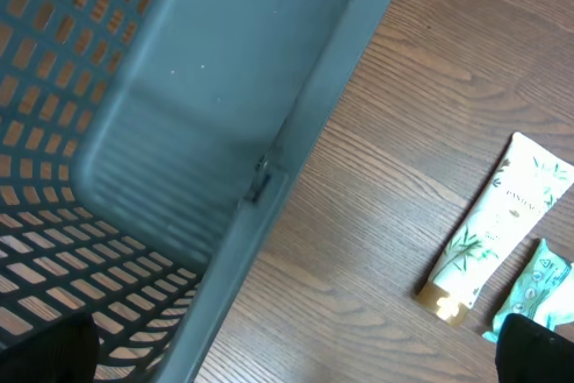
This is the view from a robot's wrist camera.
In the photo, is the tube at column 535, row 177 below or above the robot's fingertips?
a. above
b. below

a

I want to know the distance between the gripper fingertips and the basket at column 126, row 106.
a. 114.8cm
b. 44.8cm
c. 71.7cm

b

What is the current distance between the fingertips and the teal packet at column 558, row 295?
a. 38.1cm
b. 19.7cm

a

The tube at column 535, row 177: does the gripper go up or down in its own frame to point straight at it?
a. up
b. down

b

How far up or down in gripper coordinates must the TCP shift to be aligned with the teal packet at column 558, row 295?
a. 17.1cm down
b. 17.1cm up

a

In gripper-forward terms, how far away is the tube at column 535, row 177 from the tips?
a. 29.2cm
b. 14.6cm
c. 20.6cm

a

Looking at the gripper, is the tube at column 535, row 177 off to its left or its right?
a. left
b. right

b

